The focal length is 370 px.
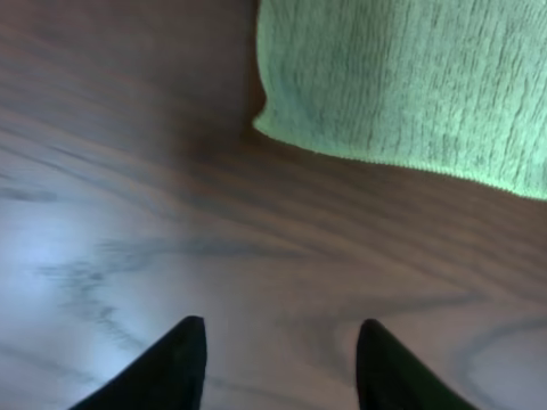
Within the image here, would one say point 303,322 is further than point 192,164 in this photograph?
Yes

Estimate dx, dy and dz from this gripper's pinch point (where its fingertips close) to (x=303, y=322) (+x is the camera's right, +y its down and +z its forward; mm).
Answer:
(15, 24, 87)

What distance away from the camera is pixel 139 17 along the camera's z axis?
14.0cm

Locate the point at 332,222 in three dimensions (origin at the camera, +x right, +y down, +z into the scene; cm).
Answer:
(2.8, 0.8, 17.6)

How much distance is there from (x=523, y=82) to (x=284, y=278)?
15.5 centimetres

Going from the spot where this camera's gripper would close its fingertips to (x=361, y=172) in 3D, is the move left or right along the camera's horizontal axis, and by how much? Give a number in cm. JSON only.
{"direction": "right", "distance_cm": 4.2}

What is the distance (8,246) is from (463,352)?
0.235m

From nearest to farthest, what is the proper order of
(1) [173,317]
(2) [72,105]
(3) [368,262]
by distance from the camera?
(2) [72,105]
(1) [173,317]
(3) [368,262]

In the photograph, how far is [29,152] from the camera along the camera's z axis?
0.139 m

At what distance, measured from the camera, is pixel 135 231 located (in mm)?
154

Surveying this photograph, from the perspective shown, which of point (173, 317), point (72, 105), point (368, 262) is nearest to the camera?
point (72, 105)

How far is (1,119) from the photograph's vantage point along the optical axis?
135mm

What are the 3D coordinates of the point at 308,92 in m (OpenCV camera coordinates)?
(0.015, -0.049, 0.162)

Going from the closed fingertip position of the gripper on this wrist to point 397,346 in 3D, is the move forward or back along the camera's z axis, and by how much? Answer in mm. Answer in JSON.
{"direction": "back", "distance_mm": 18}

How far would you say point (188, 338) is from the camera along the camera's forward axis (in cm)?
8.0

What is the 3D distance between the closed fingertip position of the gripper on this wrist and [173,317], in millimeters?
85

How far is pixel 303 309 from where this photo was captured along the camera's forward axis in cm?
18.1

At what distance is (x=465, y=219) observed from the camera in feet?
0.642

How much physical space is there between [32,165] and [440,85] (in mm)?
180

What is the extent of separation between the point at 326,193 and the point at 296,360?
86mm

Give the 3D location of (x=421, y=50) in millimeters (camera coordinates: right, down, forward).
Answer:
(68, -72, 170)

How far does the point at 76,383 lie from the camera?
16.0 centimetres

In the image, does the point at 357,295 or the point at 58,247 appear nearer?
the point at 58,247

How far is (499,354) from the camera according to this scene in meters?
0.220

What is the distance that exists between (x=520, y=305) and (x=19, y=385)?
0.858ft

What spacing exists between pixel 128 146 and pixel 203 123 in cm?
3.1

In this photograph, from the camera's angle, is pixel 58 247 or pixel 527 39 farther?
pixel 527 39
